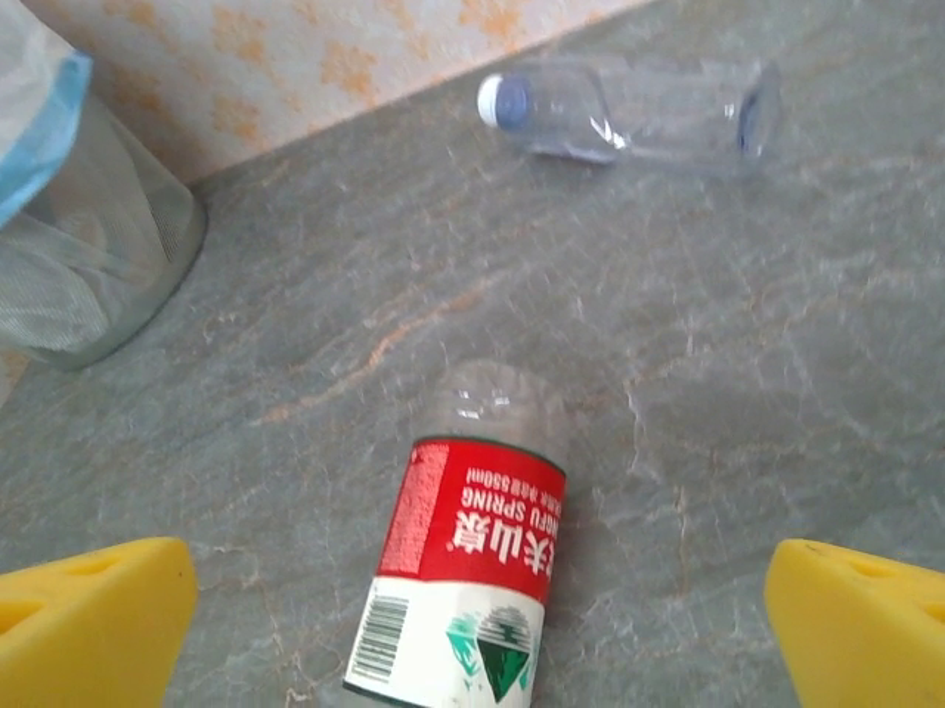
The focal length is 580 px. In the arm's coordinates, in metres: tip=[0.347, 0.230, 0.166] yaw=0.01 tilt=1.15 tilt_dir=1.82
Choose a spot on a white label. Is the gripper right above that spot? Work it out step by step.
White label: at (437, 645)
Going straight down, the gripper lands at: (675, 673)
Offset right in the image ≈ -0.062 m
Offset up in the image ≈ 0.005 m
Image right, in the arm's axes = (cos(yaw), sin(yaw)) = (cos(0.01), sin(0.01)) = (1.000, 0.010)
Image up, in the arm's axes = (-sin(yaw), cos(yaw)) = (-0.010, 1.000)
Move = offset right · image right + offset up · image up = -0.062 · (1.000, 0.010) + 0.005 · (-0.010, 1.000) = (-0.062, 0.004) m
New position = tip + move = (0.347, 0.230) + (-0.062, 0.004) = (0.285, 0.234) m
Distance to move = √((-0.062)² + 0.004²) = 0.062 m
Lined up (within 0.02 m)? 0.062 ≥ 0.02, so no
